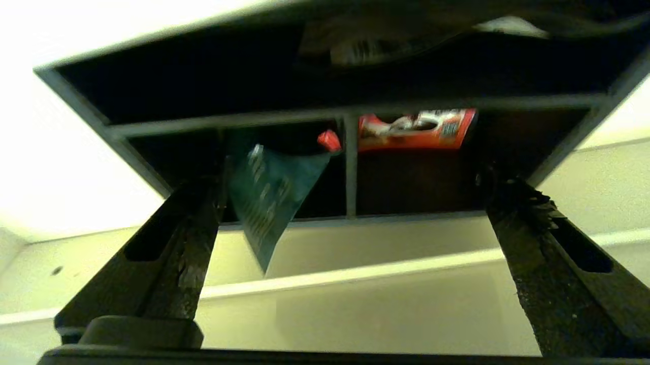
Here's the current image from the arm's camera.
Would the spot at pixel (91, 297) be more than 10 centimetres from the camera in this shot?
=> No
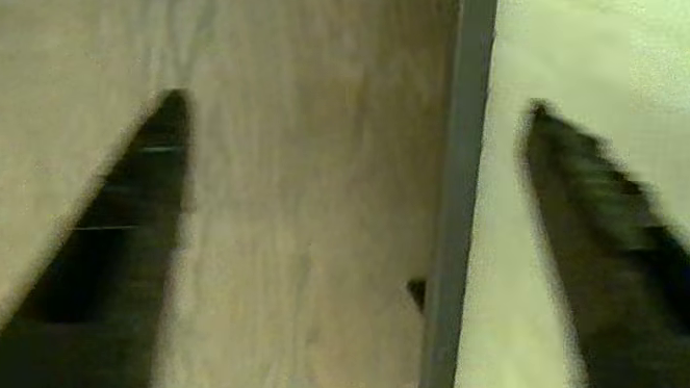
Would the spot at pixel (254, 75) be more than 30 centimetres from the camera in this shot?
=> Yes
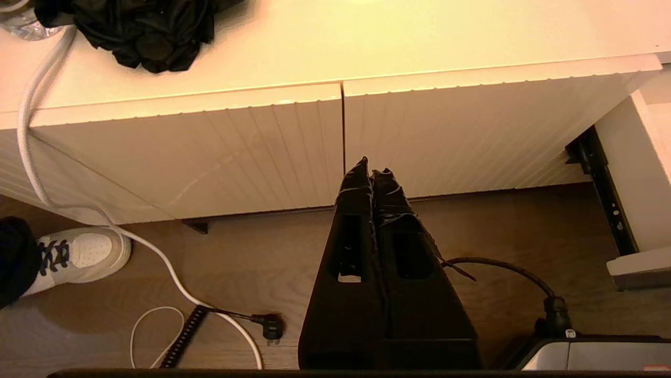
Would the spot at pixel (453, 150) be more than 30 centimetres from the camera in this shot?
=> Yes
